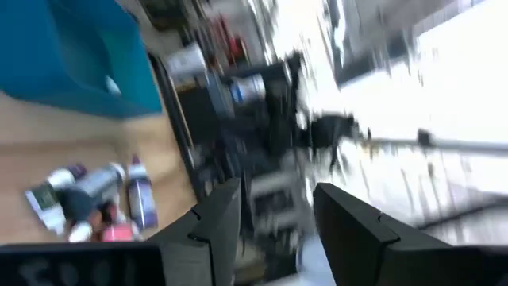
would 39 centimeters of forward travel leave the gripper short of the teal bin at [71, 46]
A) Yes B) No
B

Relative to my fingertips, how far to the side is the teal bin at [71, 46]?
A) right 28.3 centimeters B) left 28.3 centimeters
B

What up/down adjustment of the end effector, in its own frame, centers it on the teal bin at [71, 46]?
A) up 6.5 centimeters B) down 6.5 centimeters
A

